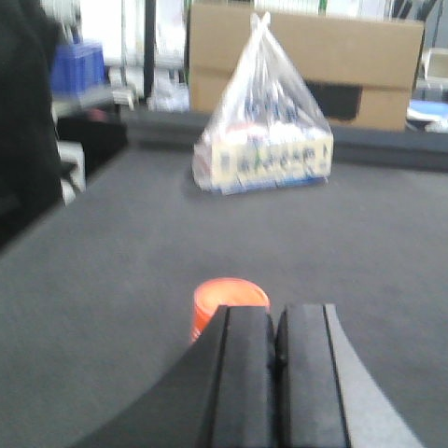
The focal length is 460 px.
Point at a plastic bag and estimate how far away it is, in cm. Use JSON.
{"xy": [266, 137], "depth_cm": 70.6}
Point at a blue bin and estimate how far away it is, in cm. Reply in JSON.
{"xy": [77, 69], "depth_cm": 139.3}
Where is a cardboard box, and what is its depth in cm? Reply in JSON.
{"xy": [370, 56], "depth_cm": 89.4}
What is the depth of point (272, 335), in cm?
10.1
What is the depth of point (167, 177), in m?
0.744
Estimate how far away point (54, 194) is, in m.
0.979
